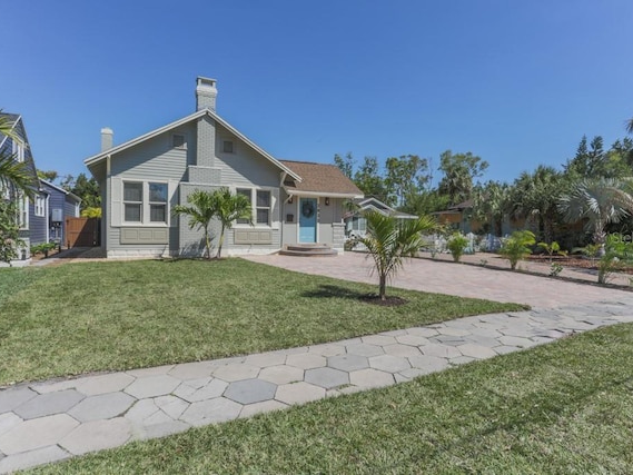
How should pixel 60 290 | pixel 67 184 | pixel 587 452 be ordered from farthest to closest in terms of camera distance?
pixel 67 184 > pixel 60 290 > pixel 587 452

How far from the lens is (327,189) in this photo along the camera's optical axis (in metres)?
15.8

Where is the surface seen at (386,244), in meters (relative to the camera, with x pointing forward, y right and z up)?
(5.86, 1.23, -0.12)

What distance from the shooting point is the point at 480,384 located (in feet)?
9.69

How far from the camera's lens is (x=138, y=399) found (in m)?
2.65

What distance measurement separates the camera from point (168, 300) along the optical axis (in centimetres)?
585

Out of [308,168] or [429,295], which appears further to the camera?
[308,168]

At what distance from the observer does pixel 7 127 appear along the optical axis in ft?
20.1

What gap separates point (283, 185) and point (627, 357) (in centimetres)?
1266

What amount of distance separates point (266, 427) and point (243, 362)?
123cm

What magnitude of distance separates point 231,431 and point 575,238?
873 inches

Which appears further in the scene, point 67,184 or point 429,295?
point 67,184

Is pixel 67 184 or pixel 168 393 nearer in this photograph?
pixel 168 393

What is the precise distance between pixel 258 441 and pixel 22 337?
11.4ft

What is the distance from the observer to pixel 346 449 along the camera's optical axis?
6.72ft

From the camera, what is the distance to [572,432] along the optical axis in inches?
88.3

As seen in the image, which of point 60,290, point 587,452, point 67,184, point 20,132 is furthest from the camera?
point 67,184

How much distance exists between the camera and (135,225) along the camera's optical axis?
41.2ft

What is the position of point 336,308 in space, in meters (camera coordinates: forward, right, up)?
(5.53, 0.33, -1.17)

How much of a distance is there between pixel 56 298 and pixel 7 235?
18.1ft

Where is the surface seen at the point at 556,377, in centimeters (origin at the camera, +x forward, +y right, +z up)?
(309, 223, -130)

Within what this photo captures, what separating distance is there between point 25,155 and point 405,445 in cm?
2130

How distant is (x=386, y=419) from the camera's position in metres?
2.39
